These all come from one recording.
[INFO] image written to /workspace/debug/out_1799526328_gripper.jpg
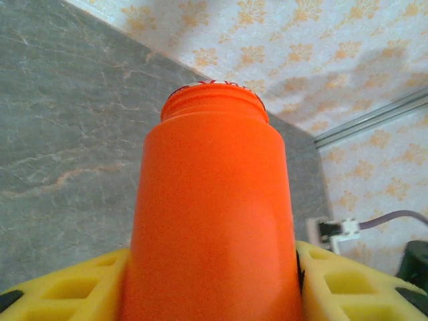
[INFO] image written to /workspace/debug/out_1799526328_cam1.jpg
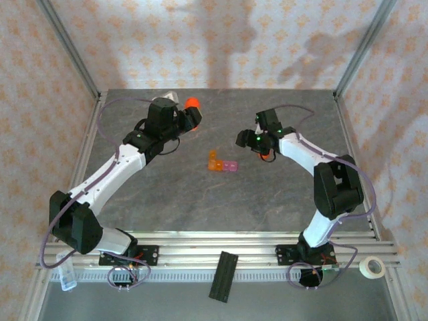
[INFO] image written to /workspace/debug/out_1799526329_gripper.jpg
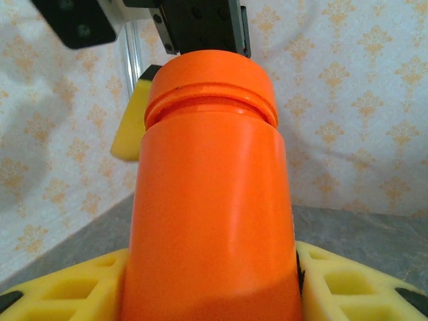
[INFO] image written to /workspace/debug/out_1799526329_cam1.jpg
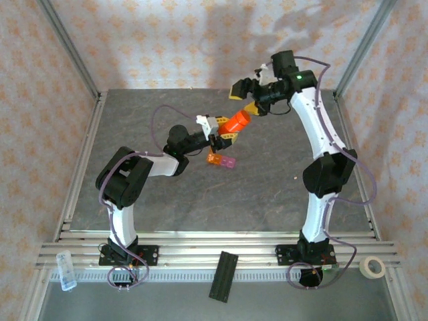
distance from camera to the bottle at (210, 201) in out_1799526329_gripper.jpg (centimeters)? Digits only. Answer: 6.6
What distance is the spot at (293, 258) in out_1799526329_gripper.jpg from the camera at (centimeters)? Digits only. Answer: 7.3
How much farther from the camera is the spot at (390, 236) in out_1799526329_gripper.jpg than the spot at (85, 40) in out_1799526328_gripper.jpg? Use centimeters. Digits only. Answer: 7.0
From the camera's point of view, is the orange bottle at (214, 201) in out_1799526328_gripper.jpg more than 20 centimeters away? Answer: no
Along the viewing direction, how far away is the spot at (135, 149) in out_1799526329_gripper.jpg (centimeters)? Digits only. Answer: 13.8
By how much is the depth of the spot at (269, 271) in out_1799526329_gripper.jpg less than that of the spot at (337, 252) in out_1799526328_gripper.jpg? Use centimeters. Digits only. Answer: 21.9
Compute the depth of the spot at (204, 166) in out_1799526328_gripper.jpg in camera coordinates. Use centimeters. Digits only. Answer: 7.1
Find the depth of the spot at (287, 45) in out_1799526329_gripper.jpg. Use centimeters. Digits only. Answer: 56.6
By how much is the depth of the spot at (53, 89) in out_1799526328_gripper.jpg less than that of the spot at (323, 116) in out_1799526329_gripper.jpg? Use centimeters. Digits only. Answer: 24.4
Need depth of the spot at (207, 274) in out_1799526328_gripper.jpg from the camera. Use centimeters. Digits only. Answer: 6.1
